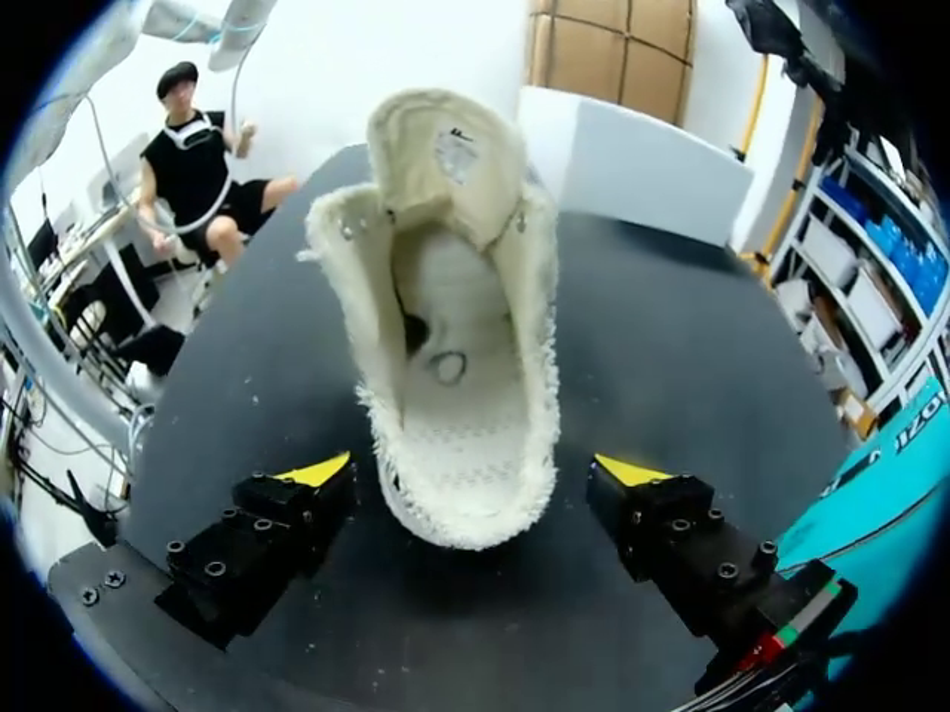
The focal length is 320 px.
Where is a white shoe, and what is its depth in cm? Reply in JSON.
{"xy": [463, 396], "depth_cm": 16.0}
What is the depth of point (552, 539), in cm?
12.5
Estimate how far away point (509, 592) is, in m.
0.108
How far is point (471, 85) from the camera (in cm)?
102.7
